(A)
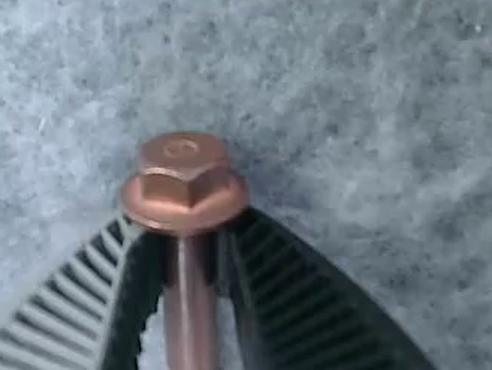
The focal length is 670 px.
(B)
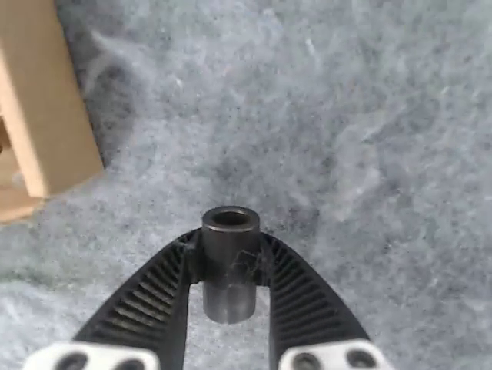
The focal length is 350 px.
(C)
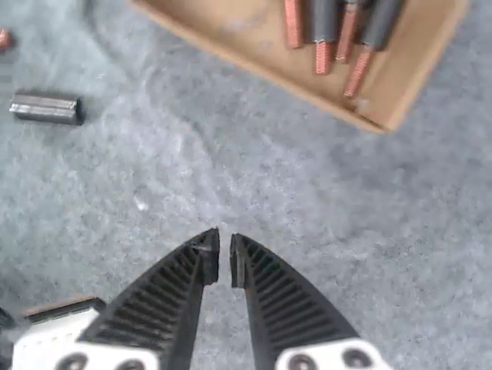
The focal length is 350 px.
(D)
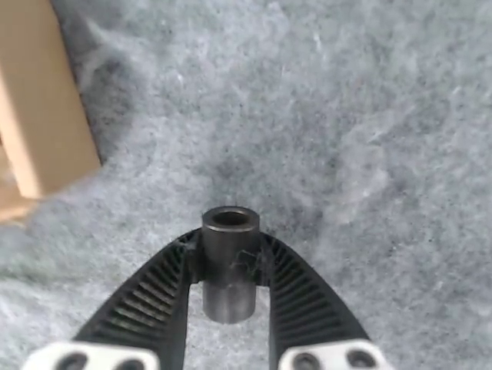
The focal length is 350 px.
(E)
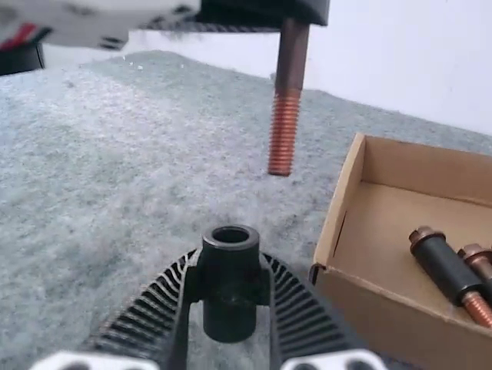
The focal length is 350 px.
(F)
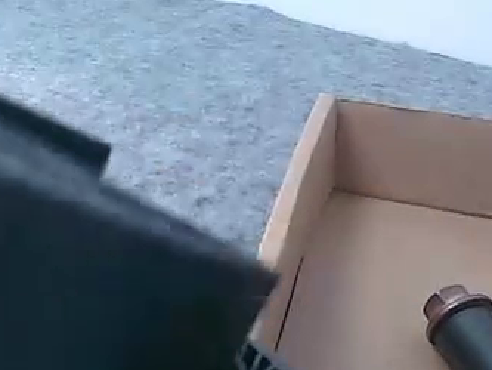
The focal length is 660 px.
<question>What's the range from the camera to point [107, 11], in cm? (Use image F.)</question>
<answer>47 cm.</answer>
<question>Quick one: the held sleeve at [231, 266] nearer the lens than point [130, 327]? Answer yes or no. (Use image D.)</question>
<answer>No.</answer>
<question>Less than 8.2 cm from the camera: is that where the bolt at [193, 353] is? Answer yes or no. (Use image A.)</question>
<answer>No.</answer>
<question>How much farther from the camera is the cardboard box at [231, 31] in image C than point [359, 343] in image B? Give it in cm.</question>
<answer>13 cm.</answer>
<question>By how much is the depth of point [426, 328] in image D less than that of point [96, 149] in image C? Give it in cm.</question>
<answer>8 cm.</answer>
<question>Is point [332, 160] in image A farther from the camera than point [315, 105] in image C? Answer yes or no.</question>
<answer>No.</answer>
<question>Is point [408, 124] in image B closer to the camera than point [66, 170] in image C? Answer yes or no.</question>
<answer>Yes.</answer>
